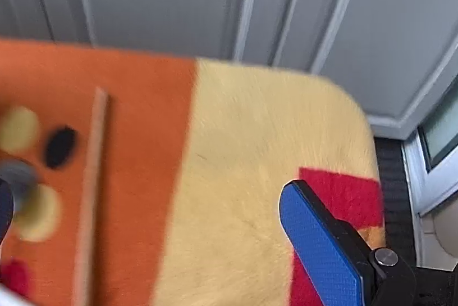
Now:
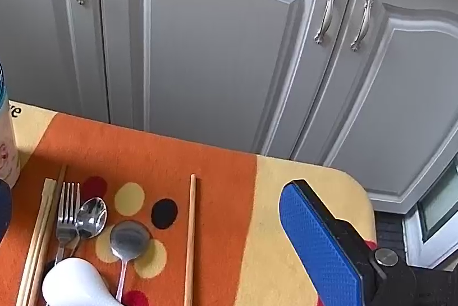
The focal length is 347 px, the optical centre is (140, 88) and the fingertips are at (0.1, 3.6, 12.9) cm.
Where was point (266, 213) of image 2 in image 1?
[210, 139]
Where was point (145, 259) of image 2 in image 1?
[30, 213]
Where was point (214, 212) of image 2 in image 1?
[129, 141]
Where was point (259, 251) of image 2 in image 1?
[198, 199]
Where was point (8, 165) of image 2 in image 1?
out of view
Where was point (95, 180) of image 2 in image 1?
out of view
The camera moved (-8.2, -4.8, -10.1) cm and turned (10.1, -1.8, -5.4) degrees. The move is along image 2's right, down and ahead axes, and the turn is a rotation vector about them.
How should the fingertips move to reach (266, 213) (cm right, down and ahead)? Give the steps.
Same point in image 1: (210, 139)
Lens distortion: too large to triangulate
Depth ≈ 33.4 cm
Right of the camera ≈ 13.5 cm
Down from the camera ≈ 13.3 cm
From the fingertips = (right, down, depth) - fingertips = (13.5, 13.3, 33.4) - (0.1, 3.6, 12.9) = (13.4, 9.7, 20.5) cm
Would closing now pinch that exact spot? no
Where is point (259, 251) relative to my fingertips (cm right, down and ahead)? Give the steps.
Same point in image 1: (198, 199)
Lens distortion: too large to triangulate
Depth ≈ 30.1 cm
Right of the camera ≈ 11.8 cm
Down from the camera ≈ 16.1 cm
From the fingertips = (right, down, depth) - fingertips = (11.8, 16.1, 30.1) - (0.1, 3.6, 12.9) = (11.7, 12.5, 17.2) cm
Would closing now pinch that exact spot? no
